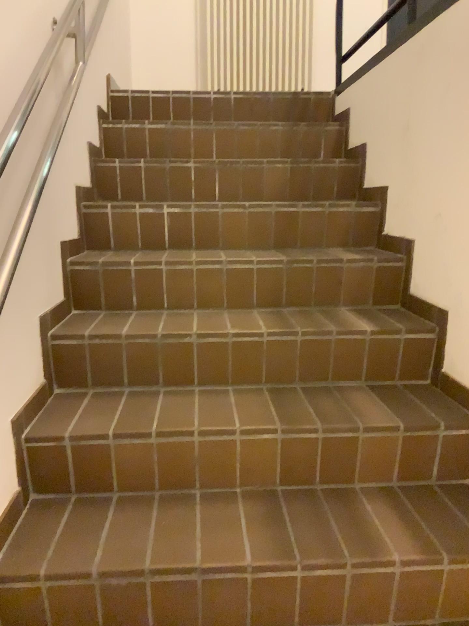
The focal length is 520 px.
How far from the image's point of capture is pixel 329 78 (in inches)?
144

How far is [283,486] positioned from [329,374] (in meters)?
0.40

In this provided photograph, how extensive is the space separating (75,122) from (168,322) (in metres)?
0.91

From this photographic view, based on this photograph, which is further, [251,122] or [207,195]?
[251,122]

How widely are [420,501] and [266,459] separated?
0.39 m

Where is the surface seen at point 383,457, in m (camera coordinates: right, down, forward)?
(0.39, 0.40, 1.36)

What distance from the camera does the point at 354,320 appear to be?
167 cm

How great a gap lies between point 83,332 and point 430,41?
1400mm

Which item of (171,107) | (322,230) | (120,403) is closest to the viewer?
(120,403)

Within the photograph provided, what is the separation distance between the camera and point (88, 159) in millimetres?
2201

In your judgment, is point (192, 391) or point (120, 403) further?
point (192, 391)

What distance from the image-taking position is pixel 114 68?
3033 mm

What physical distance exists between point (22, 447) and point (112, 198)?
122 cm

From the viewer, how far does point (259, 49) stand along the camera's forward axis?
3.69 m

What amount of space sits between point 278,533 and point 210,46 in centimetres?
348

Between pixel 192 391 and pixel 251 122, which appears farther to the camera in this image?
pixel 251 122

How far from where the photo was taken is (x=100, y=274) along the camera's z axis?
1765mm

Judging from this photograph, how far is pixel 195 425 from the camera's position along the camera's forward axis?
4.39ft

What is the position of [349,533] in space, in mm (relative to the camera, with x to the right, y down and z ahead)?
(259, 507, 1163)

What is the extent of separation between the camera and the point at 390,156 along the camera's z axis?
6.42 ft

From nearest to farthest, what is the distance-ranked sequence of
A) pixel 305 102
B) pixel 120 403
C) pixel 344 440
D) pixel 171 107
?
pixel 344 440
pixel 120 403
pixel 171 107
pixel 305 102

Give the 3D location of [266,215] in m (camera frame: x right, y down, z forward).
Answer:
(0.13, -0.36, 2.04)

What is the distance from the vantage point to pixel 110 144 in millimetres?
2436
